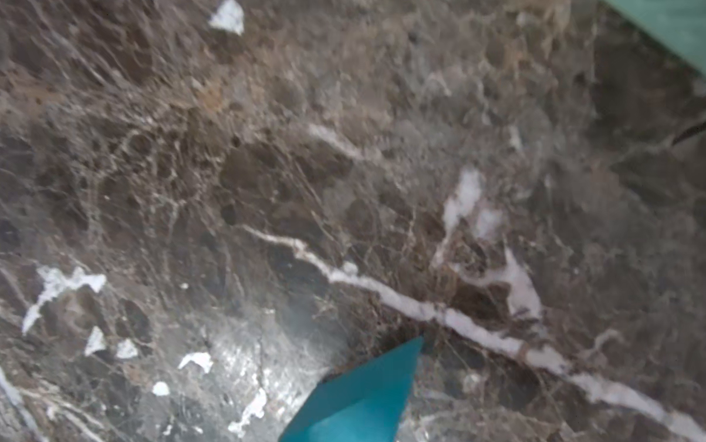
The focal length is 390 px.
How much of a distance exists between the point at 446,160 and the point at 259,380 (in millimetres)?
91

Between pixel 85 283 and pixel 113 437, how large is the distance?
0.182ft

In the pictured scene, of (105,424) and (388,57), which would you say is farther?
(105,424)

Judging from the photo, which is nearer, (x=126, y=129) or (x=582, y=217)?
(x=582, y=217)

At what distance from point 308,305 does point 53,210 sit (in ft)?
0.318

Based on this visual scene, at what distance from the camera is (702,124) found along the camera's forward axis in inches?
3.90

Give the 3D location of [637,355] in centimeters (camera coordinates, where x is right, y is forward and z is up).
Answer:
(8.1, 10.4, -3.6)

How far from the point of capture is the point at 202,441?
0.455 ft

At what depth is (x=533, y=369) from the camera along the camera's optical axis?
111mm

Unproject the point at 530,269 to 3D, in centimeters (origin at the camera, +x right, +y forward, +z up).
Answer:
(5.2, 11.0, -1.3)

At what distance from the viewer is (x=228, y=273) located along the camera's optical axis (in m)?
0.133

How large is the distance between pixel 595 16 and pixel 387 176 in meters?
0.066

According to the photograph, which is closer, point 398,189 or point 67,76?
point 398,189

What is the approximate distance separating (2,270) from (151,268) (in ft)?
0.205

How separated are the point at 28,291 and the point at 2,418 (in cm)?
5.4

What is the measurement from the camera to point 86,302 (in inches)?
5.77

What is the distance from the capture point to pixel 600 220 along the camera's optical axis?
4.16 inches

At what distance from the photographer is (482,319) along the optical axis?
0.114m

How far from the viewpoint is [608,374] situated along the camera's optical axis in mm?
106

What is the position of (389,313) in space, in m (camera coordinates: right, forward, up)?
(0.012, 0.120, -0.027)

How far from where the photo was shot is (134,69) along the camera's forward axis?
137 mm
